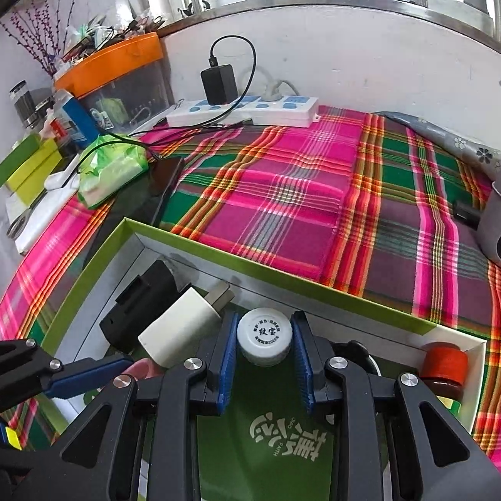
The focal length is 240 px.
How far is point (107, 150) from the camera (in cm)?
22.9
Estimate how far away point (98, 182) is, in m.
0.211
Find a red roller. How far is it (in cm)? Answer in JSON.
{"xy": [445, 366], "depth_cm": 8.2}
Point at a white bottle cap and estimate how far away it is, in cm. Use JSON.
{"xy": [264, 337], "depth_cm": 10.8}
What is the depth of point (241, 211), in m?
0.198
